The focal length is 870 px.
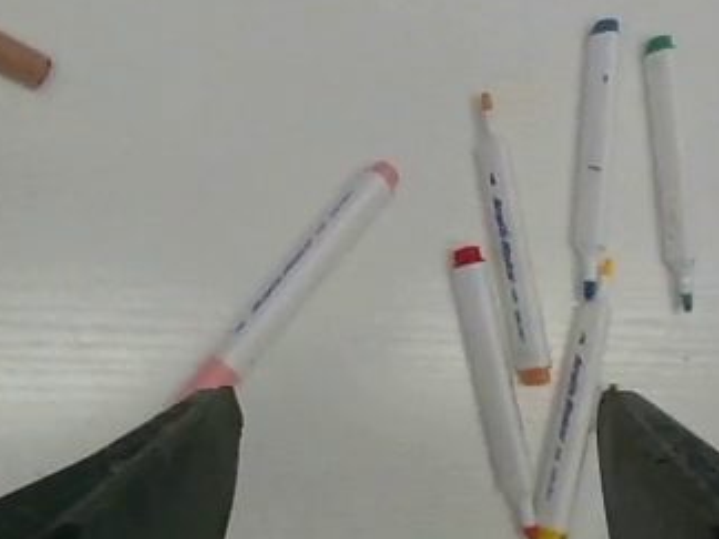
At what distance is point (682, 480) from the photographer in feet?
0.307

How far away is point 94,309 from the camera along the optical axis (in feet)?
0.985

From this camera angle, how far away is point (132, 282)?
0.303 metres

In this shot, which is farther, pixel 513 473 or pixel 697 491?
pixel 513 473

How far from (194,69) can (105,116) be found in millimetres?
34

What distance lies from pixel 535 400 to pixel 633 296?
5.8cm

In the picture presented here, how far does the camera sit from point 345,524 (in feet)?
1.002

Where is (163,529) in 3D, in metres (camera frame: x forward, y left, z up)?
(0.111, 0.025, -0.033)

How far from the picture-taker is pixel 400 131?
32.6 centimetres

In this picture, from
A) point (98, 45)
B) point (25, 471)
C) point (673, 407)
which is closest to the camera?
point (25, 471)

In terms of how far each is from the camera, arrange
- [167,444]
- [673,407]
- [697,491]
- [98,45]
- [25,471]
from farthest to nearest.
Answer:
[673,407]
[98,45]
[25,471]
[167,444]
[697,491]

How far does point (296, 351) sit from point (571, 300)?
0.352ft

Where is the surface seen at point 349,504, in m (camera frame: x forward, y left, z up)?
(0.306, 0.003, -0.084)

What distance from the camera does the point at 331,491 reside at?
0.306 metres

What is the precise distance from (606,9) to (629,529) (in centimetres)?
27.5

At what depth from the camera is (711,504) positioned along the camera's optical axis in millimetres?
87

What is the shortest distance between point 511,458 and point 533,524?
1.04 inches

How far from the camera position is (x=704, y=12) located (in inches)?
13.99

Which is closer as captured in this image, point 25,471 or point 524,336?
point 25,471

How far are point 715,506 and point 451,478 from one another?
234mm

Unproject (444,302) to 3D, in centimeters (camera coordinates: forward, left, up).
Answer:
(32.1, -3.2, -1.3)

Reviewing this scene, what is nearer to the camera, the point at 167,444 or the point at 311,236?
the point at 167,444

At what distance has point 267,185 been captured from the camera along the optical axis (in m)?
0.315
